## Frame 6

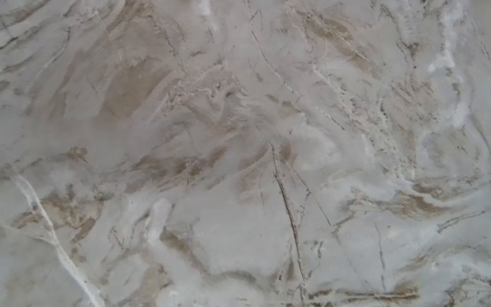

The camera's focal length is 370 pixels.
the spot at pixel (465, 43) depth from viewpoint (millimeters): 335
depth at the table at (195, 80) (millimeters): 277
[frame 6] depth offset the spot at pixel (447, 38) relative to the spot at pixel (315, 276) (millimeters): 75
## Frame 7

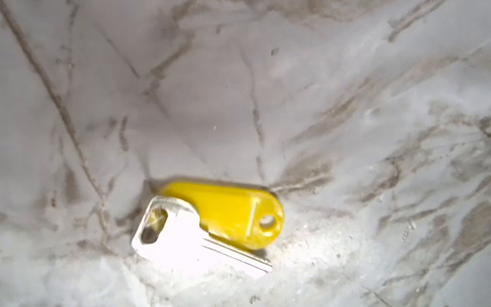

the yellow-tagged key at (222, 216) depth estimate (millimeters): 131
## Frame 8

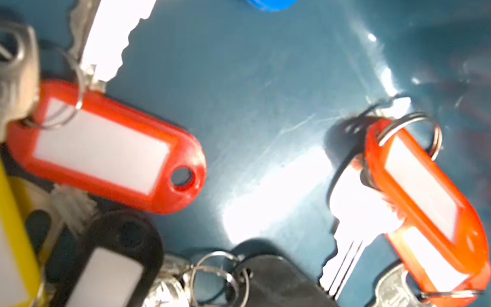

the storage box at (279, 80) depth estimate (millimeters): 97
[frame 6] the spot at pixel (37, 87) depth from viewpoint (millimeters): 251
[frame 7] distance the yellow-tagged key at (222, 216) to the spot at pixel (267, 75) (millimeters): 48
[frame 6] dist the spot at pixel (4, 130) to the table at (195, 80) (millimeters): 140
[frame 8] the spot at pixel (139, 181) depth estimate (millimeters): 88
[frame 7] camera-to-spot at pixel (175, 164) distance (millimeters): 124
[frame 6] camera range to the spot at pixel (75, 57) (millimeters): 263
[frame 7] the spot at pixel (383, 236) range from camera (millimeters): 149
